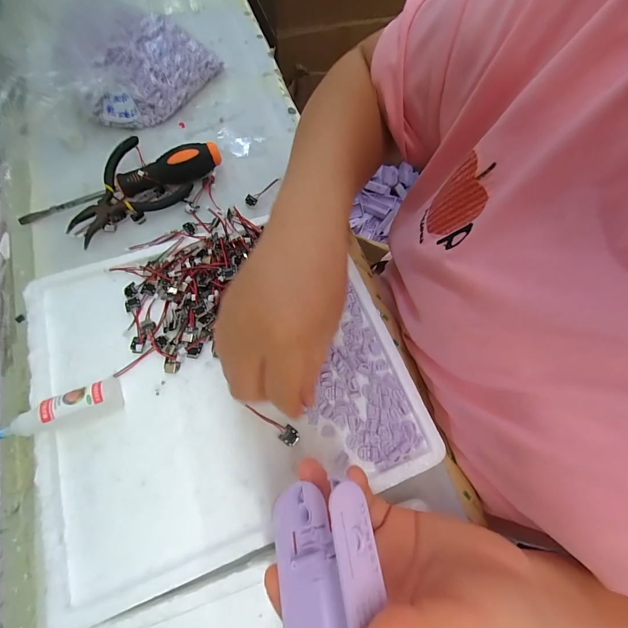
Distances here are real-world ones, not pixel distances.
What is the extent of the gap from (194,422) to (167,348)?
2.50 inches

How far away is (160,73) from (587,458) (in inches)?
19.08

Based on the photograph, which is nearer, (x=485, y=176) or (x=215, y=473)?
(x=485, y=176)

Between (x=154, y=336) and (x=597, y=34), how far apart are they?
12.46 inches

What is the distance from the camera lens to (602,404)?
0.477ft

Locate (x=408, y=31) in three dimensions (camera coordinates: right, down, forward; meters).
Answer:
(0.069, -0.205, 0.237)

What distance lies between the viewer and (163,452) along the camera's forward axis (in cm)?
23.5

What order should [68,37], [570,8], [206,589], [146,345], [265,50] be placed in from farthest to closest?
[265,50] > [68,37] > [146,345] > [206,589] > [570,8]

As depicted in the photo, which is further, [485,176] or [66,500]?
[66,500]

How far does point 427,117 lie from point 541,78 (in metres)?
0.095

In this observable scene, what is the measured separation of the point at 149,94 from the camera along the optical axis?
0.353 metres

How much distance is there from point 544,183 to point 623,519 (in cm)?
15.9

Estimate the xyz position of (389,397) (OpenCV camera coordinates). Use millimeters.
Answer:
(60, 66, 256)

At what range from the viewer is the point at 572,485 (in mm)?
153

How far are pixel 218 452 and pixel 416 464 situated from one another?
0.471 ft

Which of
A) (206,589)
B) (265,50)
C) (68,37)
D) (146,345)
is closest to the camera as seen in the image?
(206,589)

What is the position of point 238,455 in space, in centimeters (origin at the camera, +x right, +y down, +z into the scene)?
(-5.5, 10.3, 23.6)

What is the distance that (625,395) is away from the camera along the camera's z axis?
141mm

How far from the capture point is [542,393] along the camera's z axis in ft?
0.532

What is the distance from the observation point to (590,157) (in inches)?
6.01

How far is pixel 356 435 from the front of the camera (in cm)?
24.5

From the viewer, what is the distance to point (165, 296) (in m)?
0.273

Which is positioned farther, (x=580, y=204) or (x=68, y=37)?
(x=68, y=37)
